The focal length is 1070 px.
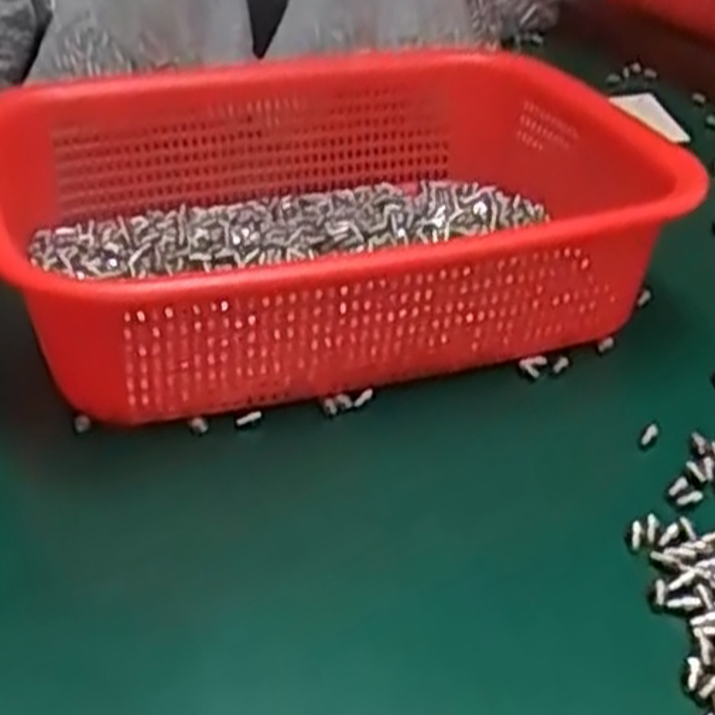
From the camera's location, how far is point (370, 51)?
0.551 meters

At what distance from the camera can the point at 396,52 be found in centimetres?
54.8

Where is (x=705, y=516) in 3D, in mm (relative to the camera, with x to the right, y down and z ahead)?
(119, 55, 372)

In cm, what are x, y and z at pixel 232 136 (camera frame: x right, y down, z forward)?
(-6.3, -11.1, 53.8)

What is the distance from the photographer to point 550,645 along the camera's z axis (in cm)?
50.1

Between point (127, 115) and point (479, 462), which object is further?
point (127, 115)

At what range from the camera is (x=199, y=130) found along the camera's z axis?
52.3cm

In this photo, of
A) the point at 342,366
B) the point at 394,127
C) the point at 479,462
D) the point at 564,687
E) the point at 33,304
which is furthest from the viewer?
the point at 394,127

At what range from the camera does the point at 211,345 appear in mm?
380

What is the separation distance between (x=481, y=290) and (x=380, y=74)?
0.188 metres

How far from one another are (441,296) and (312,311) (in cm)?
5.0

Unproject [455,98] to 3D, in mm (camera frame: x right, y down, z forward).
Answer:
(51, -135, 562)

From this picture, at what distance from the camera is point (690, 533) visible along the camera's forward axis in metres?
0.360

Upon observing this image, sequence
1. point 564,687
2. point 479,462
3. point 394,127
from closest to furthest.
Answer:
point 479,462
point 564,687
point 394,127

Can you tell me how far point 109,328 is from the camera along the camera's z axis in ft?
1.176

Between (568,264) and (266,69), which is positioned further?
(266,69)

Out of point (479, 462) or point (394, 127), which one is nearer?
point (479, 462)

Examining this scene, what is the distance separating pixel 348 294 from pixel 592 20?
49.4cm

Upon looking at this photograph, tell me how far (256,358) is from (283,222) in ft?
0.534

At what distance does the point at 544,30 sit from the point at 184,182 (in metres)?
0.383

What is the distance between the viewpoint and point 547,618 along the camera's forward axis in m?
0.493

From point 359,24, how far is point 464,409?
0.784 feet

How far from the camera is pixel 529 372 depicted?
17.51 inches
